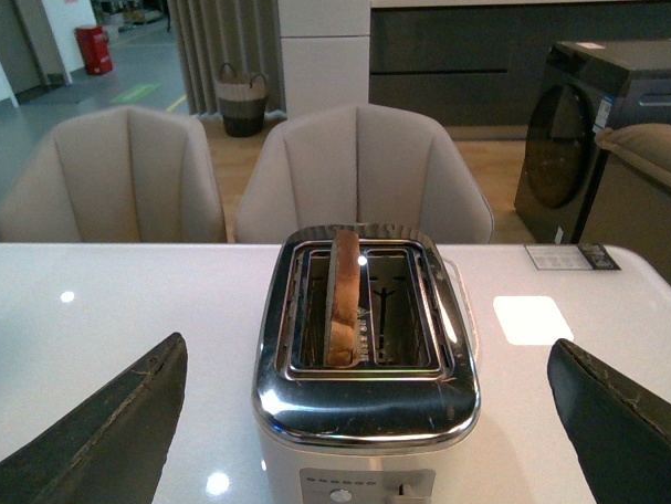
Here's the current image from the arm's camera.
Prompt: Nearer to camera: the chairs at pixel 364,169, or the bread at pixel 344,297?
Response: The bread.

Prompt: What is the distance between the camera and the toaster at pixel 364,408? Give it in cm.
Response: ~27.1 centimetres.

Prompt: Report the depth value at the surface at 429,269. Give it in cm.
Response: ~39.5 centimetres.

